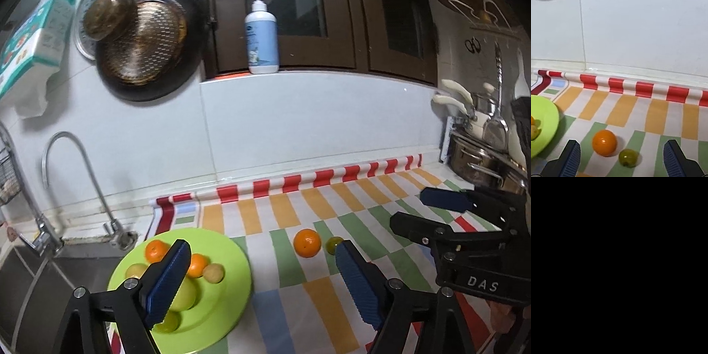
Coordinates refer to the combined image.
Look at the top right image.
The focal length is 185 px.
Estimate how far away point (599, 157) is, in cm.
27.9
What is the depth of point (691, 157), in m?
0.27
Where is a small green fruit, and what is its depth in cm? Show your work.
Location: (628, 157)
Opposite edges: (618, 154), (638, 161)
Apparent size = sqrt((638 - 618)^2 + (161 - 154)^2) = 21 px
Real size ≈ 3.0 cm
Distance from the camera = focal length * real size / apparent size = 185 * 3.0 / 21 = 26.4 cm
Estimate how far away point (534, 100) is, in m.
0.39
